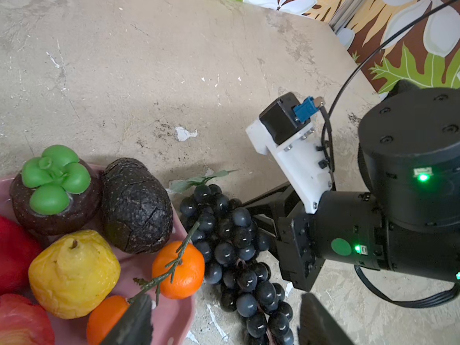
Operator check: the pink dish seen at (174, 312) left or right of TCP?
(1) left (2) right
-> 1
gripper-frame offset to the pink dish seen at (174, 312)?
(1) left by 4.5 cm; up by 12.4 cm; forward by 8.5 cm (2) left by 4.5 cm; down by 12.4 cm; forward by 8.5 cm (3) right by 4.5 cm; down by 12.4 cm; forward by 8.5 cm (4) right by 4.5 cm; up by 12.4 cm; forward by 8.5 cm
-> 2
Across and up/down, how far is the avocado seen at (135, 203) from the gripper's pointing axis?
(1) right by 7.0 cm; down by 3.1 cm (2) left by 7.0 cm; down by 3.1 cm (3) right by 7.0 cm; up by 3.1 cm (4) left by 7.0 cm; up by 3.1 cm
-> 2
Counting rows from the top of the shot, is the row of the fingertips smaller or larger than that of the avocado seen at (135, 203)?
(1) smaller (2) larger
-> 2
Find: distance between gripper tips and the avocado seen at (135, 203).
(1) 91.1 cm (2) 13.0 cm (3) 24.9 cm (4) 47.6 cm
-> 2
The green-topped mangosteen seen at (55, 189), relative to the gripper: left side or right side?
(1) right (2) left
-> 2
